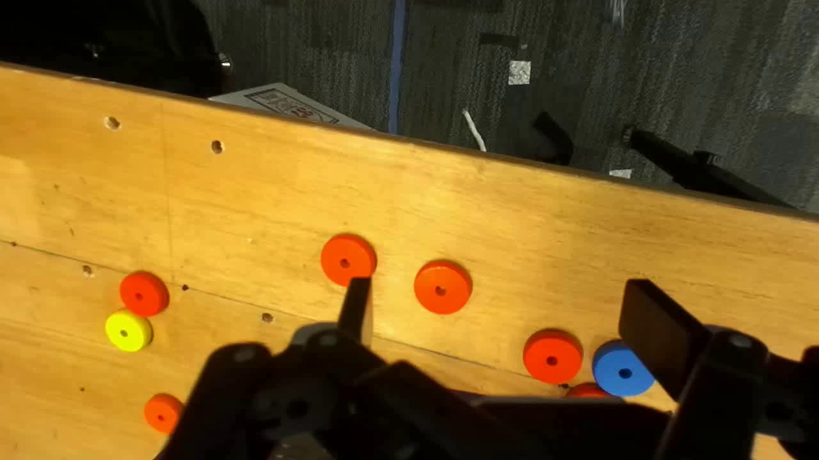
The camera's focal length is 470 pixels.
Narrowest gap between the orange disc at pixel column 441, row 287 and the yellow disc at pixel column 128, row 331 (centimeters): 23.4
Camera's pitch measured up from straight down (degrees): 24
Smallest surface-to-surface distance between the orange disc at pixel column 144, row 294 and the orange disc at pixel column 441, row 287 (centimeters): 20.6
